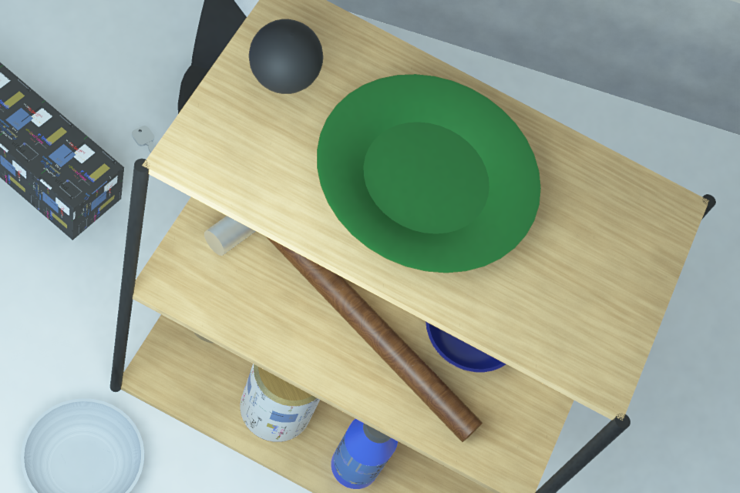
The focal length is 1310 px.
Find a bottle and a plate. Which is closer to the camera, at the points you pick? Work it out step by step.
Bottle: at (361, 455), depth ~ 125.1 cm
Plate: at (428, 173), depth ~ 100.3 cm
Compare the depths: 100.3 < 125.1
Answer: plate
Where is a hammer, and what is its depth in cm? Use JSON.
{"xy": [365, 328], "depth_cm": 115.1}
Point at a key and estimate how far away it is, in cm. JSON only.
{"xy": [143, 137], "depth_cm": 147.3}
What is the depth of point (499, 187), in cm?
100.7
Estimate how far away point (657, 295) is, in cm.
100.0
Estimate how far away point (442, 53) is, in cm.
162.6
